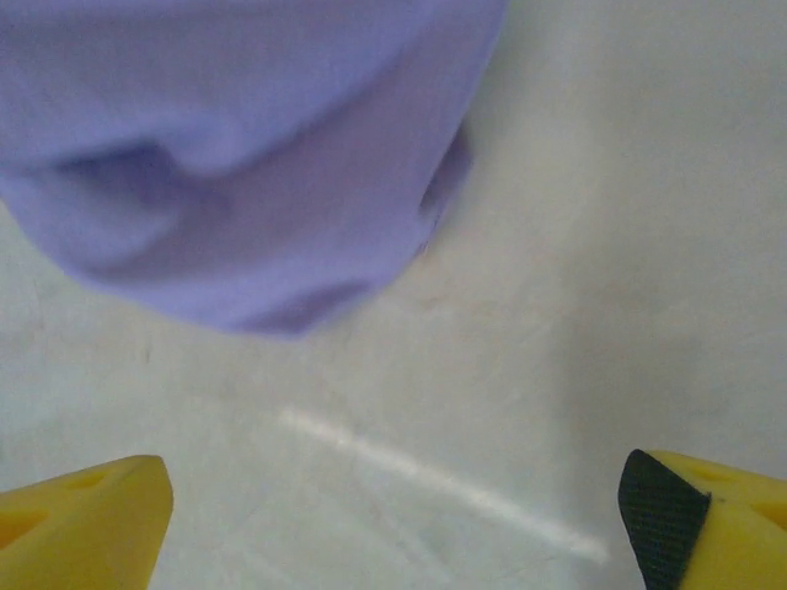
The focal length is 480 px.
Q1. What forward advance puts the fingertips level with the fabric at <239, 165>?
a: 8.5 inches
b: 2.5 inches
c: 4.6 inches
A1. c

Q2. What's the tool-frame vertical offset between the gripper's line and the fabric at <239, 165>?
a: down 1.4 inches
b: up 1.4 inches
A2. b

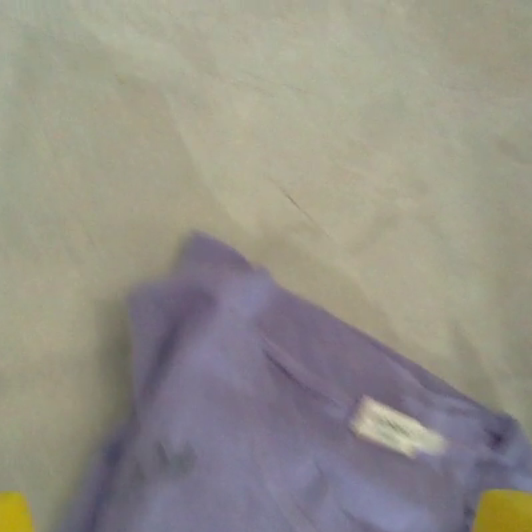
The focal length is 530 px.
Q3. What forward advance puts the fingertips level with the small white neck label at <379, 423>?
a: 1.4 inches
b: 9.0 inches
c: 2.7 inches
d: 4.9 inches
A3. d

